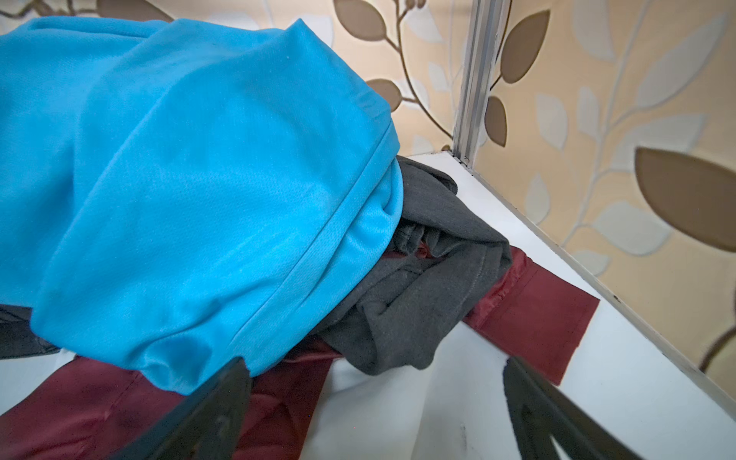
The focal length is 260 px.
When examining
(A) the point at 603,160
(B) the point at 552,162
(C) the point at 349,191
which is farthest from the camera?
(B) the point at 552,162

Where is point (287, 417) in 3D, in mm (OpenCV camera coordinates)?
(-54, 112, 159)

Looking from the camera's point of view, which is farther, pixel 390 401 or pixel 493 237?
pixel 493 237

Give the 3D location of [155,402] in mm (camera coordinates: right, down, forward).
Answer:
(-136, 103, 159)

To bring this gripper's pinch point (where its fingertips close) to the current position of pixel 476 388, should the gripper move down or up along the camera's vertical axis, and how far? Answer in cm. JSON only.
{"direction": "down", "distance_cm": 6.1}

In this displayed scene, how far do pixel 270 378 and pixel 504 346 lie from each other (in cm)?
17.1

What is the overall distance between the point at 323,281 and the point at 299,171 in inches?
2.38

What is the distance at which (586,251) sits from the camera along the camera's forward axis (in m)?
0.319

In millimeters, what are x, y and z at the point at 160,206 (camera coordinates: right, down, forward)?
(-102, -8, 123)

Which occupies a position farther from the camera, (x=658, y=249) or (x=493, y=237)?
(x=658, y=249)

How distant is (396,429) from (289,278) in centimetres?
11.3

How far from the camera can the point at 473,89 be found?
1.455ft

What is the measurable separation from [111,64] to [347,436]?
234 millimetres

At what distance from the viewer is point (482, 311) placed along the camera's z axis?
0.218 meters

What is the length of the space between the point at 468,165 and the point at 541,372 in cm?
39.8

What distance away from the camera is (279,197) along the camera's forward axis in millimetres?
141

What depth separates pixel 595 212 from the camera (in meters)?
0.300

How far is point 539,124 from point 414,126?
0.200 m

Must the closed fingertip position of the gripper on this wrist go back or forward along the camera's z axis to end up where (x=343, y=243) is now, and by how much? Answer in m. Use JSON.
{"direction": "forward", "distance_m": 0.063}

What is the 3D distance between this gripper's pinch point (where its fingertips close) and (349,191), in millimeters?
93

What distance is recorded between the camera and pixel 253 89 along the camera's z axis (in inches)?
5.79

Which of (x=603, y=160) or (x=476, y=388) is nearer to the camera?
(x=476, y=388)

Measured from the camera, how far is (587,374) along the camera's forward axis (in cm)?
18.8

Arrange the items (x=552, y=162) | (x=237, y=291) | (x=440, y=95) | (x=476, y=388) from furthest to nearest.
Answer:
(x=440, y=95) → (x=552, y=162) → (x=476, y=388) → (x=237, y=291)

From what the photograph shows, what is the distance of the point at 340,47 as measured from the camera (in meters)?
0.385

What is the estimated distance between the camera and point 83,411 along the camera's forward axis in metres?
0.154

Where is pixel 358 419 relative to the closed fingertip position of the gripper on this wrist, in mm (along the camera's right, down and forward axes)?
(-10, 66, 70)
